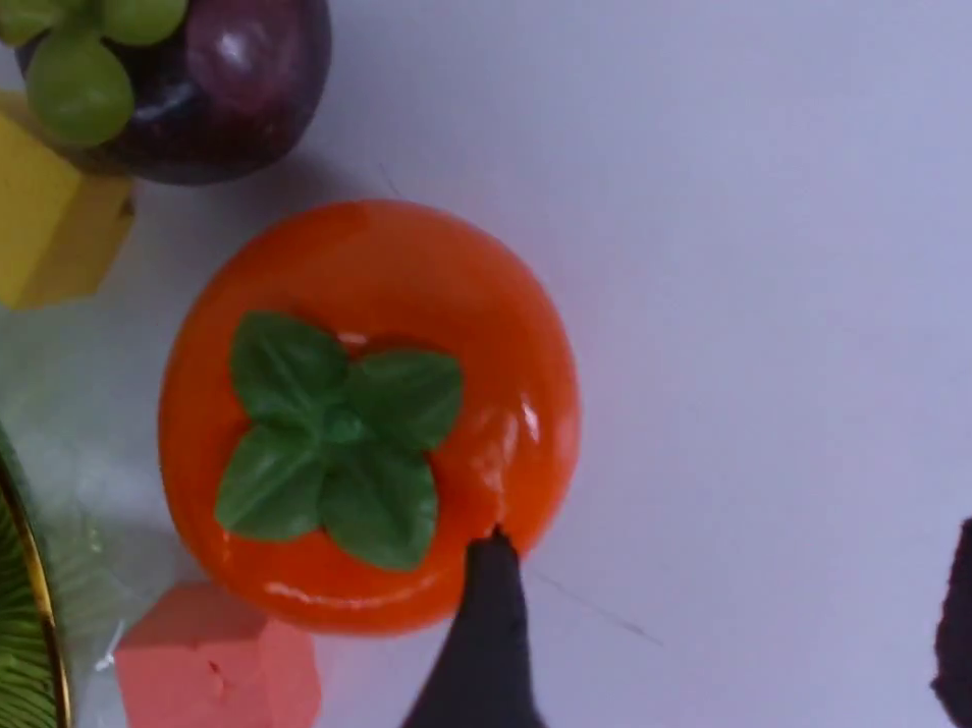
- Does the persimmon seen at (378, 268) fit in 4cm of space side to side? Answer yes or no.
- no
